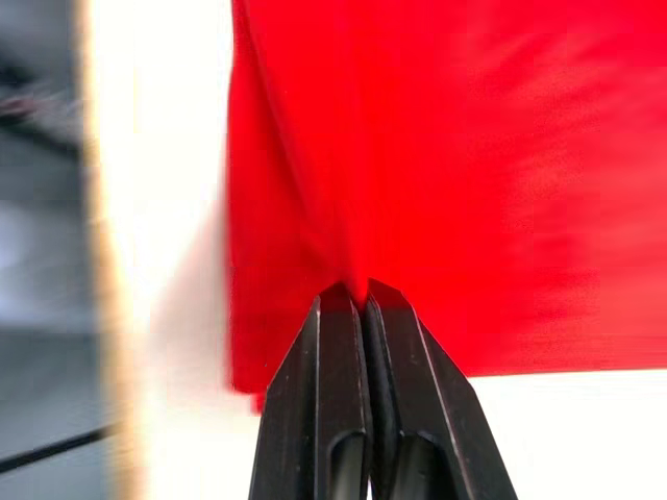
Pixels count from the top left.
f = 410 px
> Range to the spot at (380, 307), in mm? Digits only.
76
> Assess if the spot at (406, 430) is at a larger distance from the camera than the spot at (211, 284).
No.
> Figure out whether the spot at (368, 359) or the spot at (144, 179) is nearer the camera.
spot at (368, 359)
